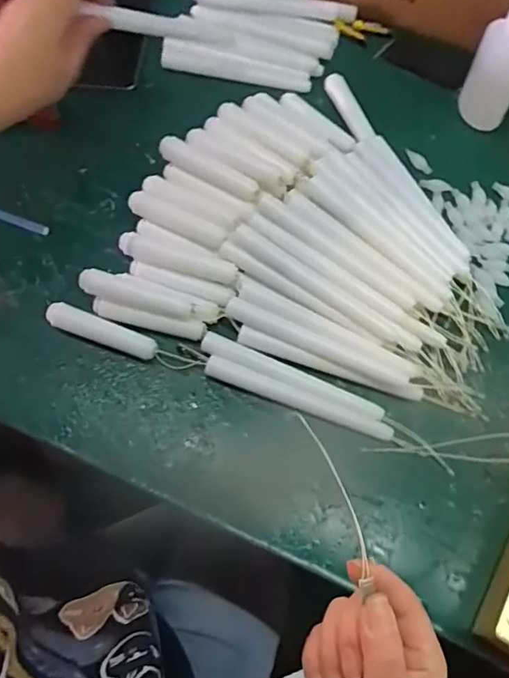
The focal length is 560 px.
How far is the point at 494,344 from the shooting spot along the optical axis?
18.05 inches

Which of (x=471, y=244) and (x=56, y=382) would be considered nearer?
(x=56, y=382)

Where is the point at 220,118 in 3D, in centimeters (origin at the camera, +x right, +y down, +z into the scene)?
(-2.9, -19.6, 50.8)

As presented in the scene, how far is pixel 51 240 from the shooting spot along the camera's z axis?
513 mm

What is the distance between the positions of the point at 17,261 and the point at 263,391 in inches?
9.59

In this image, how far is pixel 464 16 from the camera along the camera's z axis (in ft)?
1.934

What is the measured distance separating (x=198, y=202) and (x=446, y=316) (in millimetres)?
234

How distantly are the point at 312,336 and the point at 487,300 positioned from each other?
16.0cm

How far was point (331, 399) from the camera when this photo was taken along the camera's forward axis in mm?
437

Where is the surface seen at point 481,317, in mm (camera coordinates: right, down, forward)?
(194, -18, 466)

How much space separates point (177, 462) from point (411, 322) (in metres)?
0.216

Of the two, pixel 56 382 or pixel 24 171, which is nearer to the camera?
pixel 56 382

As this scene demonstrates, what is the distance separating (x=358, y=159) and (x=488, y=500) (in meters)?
0.320

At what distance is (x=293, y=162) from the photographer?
0.499 metres

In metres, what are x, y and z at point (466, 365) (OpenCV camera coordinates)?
(0.172, 0.022, 0.443)

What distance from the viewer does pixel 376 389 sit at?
43.6cm

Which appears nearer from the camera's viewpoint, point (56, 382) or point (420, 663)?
point (420, 663)

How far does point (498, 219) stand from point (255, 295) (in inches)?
9.70

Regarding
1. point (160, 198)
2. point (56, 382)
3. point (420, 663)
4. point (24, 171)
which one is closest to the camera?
point (420, 663)

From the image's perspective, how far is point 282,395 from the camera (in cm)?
44.2

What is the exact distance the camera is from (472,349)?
45.0 cm

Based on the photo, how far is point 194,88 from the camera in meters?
0.603

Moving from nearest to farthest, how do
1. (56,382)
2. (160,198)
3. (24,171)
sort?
(56,382)
(160,198)
(24,171)
